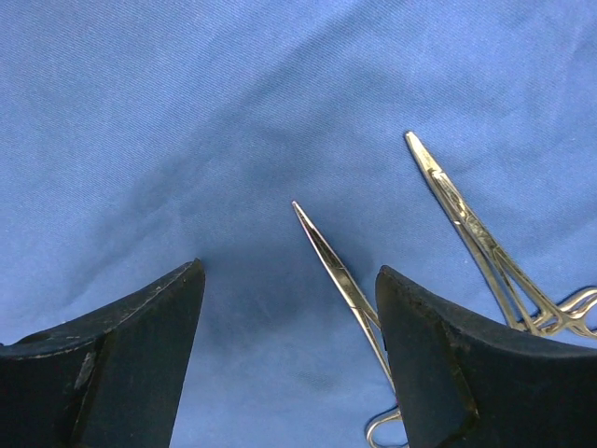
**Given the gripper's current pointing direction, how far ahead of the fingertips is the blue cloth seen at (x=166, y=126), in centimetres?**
3.2

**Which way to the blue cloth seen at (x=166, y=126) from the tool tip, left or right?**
left

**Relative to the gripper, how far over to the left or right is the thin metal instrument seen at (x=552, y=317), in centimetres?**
12.2 right

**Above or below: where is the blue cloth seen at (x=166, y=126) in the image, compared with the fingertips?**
above

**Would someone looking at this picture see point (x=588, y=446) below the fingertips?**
yes

